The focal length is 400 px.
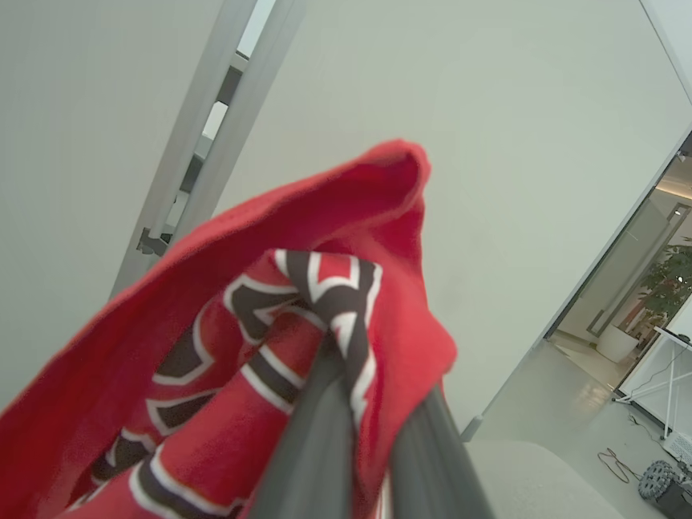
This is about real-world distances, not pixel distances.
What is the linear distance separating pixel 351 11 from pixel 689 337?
11.708ft

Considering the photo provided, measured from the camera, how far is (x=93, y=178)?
0.497m

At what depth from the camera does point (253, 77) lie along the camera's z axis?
0.519 m

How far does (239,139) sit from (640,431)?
344.0cm

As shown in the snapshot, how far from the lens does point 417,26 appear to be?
574mm

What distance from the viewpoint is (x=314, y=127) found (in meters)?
0.582

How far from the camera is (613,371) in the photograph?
340.5cm

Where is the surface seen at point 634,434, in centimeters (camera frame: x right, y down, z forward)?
(201.8, 122.3, 262.5)

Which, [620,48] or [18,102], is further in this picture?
[620,48]

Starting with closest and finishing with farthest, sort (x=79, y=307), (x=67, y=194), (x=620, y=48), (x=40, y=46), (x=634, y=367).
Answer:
(x=40, y=46) → (x=67, y=194) → (x=79, y=307) → (x=620, y=48) → (x=634, y=367)

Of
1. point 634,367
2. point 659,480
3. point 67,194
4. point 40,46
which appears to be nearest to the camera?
point 40,46

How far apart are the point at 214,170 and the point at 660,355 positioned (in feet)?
12.077

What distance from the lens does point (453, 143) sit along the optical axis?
0.693 metres

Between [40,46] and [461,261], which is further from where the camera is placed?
[461,261]

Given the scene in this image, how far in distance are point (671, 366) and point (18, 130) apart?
151.36 inches

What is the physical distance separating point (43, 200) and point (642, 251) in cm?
460.1

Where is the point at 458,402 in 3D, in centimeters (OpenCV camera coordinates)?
(31.8, 40.4, 109.7)

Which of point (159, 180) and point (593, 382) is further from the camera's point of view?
point (593, 382)

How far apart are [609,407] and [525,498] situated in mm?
2987

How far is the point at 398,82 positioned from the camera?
603mm

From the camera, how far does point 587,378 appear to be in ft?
11.016

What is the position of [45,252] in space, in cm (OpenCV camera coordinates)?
(-38.8, -0.9, 51.0)

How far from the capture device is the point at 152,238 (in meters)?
0.562
